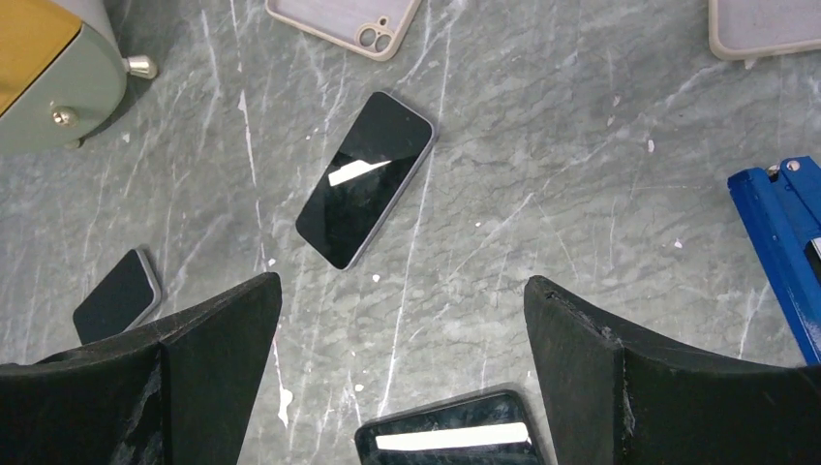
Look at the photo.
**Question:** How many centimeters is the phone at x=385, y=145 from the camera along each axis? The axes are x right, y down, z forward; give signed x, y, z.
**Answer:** (-2.7, -7.0, 34.7)

